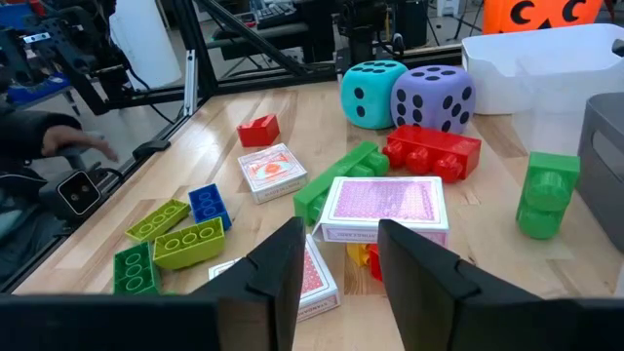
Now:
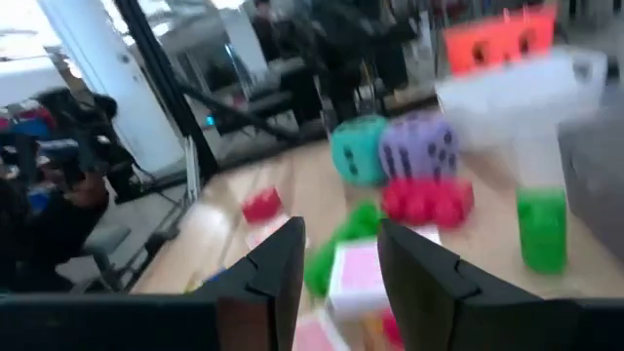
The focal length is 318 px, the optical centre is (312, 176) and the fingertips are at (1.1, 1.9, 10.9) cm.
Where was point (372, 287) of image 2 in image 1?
[364, 220]
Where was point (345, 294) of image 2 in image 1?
[336, 224]
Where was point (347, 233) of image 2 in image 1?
[344, 171]
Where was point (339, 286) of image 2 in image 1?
[331, 215]
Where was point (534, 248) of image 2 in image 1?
[531, 214]
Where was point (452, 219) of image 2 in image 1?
[453, 176]
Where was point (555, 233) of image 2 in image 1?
[557, 203]
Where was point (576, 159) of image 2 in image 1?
[602, 137]
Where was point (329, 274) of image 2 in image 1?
[322, 203]
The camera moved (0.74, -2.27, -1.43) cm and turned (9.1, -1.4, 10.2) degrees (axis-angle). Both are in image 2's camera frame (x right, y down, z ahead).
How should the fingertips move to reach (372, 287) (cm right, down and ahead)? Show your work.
In image 1: (364, 220)
Lens distortion: small
Without the rotation = (364, 220) rotated by (-9.1, 1.4, -10.2) degrees = (386, 262)
Parallax in y = 262 - 287 = -25 px
Pixels from centre = 262 - 176 = 86 px
Depth = (focal length * move down - pixels from centre * move ahead) / parallax = (318 * (-2.27) - 86 * (-1.43)) / (-25) = (-721.86 - (-122.98)) / (-25) = -598.88 / (-25) = 24.0 cm
Right of the camera = (x - centre x) * depth / focal length = (372 - 312) * 24.0 / 318 = 4.5 cm
Down from the camera = (y - centre y) * depth / focal length = (287 - 176) * 24.0 / 318 = 8.4 cm
Offset = (right, down, depth) - fingertips = (4.5, 8.4, 24.0) - (1.1, 1.9, 10.9) = (3.4, 6.5, 13.1) cm
Would the fingertips close on that exact spot? no
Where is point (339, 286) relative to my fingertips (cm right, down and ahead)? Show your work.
In image 1: (331, 215)
Lens distortion: small
Without the rotation = (331, 215) rotated by (-9.1, 1.4, -10.2) degrees = (351, 263)
Parallax in y = 263 - 286 = -23 px
Pixels from centre = 263 - 176 = 87 px
Depth = (focal length * move down - pixels from centre * move ahead) / parallax = (318 * (-2.27) - 87 * (-1.43)) / (-23) = (-721.86 - (-124.41)) / (-23) = -597.45 / (-23) = 26.0 cm
Right of the camera = (x - centre x) * depth / focal length = (339 - 312) * 26.0 / 318 = 2.2 cm
Down from the camera = (y - centre y) * depth / focal length = (286 - 176) * 26.0 / 318 = 9.0 cm
Offset = (right, down, depth) - fingertips = (2.2, 9.0, 26.0) - (1.1, 1.9, 10.9) = (1.1, 7.1, 15.1) cm
Would the fingertips close on that exact spot? no
